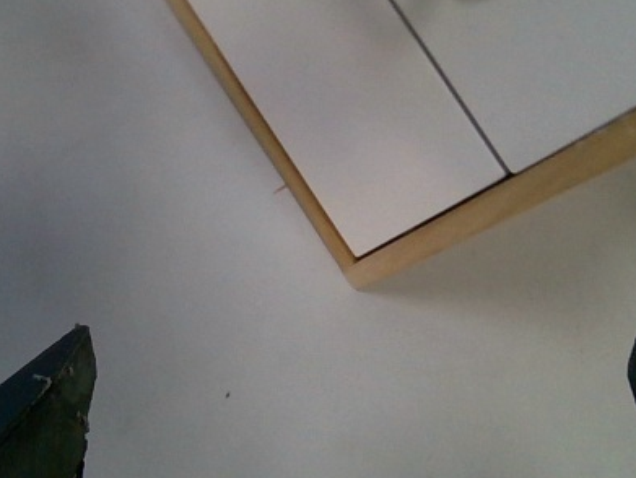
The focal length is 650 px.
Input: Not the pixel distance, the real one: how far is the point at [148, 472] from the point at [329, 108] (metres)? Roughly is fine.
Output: Roughly 0.16 metres
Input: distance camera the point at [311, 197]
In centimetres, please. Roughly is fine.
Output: Roughly 30 centimetres
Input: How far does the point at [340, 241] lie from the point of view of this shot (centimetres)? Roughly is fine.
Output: Roughly 30 centimetres
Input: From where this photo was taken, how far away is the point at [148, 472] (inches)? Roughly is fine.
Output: Roughly 10 inches
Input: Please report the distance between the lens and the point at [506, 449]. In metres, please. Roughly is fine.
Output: Roughly 0.33 metres
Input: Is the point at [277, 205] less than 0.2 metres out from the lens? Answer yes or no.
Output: No
